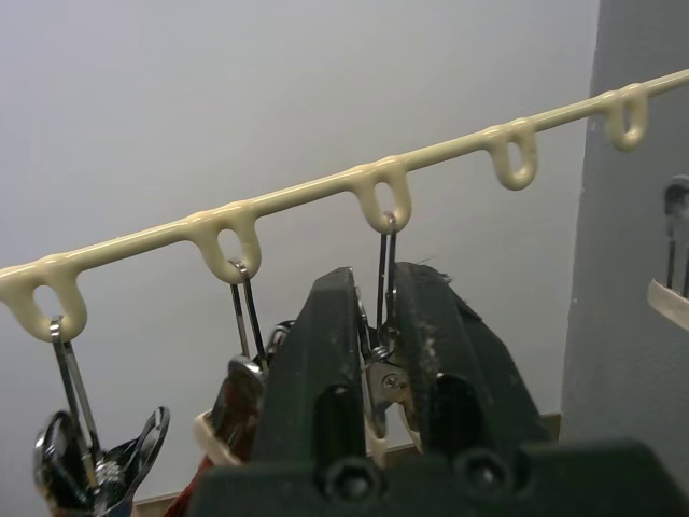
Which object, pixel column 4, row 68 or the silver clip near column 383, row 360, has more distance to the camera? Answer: Pixel column 4, row 68.
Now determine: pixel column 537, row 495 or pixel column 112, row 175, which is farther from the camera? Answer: Pixel column 112, row 175.
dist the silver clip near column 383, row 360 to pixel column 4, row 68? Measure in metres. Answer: 0.834 m.
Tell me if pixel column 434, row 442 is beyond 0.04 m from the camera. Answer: Yes.
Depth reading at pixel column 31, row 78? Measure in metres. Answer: 0.657 m.
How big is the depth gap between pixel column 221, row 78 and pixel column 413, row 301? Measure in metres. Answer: 0.616 m.
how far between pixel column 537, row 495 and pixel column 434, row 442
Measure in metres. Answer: 0.022 m.
